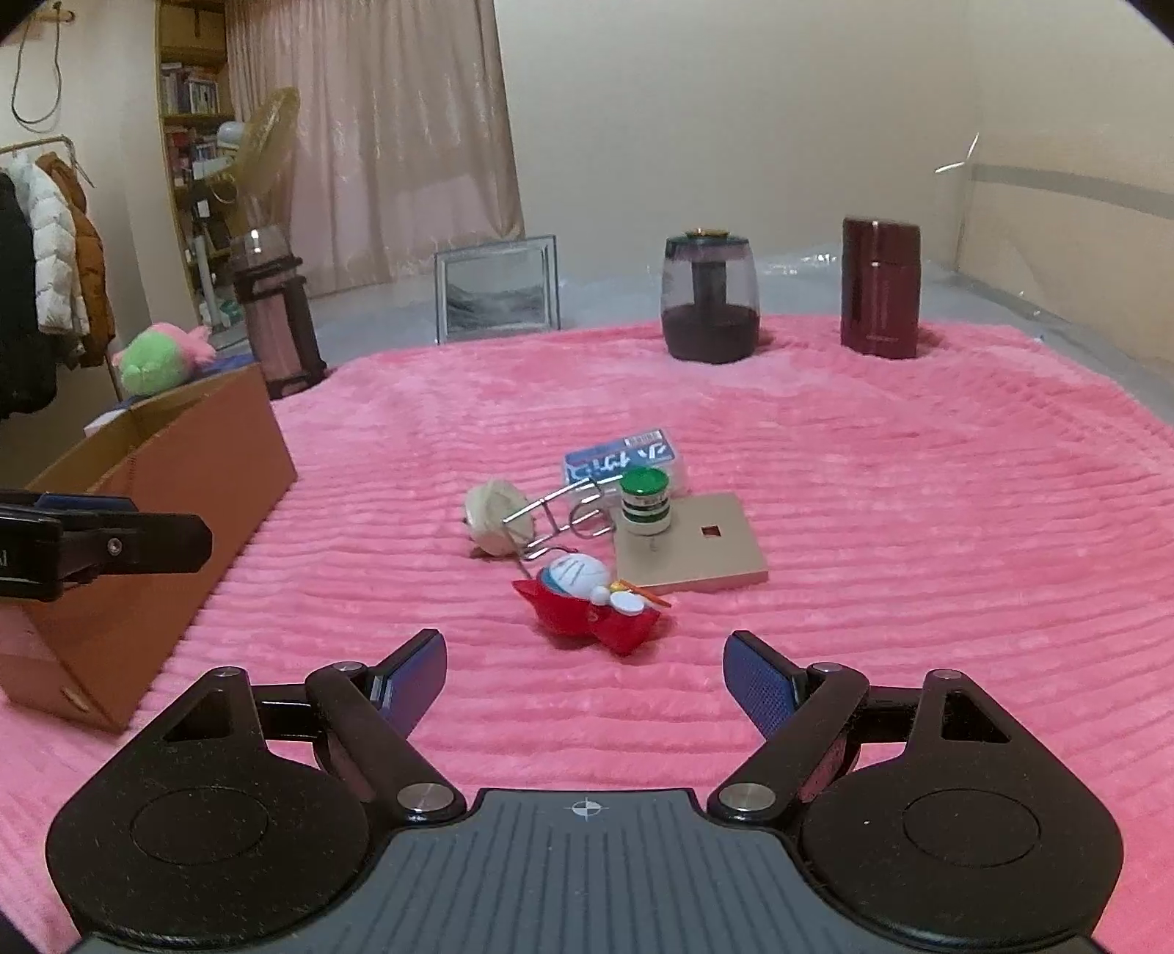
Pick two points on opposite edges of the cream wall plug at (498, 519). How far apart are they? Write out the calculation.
Actual size: about 5.4 cm
Edge pixels: (490, 479), (506, 557)
Size in the image = sqrt((506 - 490)^2 + (557 - 479)^2) = 80 px
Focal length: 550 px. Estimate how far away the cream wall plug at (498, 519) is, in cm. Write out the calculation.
Depth = focal length * actual size / size in the image = 550 * 5.4 / 80 = 37.1 cm
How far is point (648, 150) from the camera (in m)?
1.174
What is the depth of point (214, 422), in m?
0.380
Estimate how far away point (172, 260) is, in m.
1.516
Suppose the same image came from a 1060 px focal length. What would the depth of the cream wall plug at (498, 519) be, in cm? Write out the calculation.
Depth = focal length * actual size / size in the image = 1060 * 5.4 / 80 = 71.5 cm
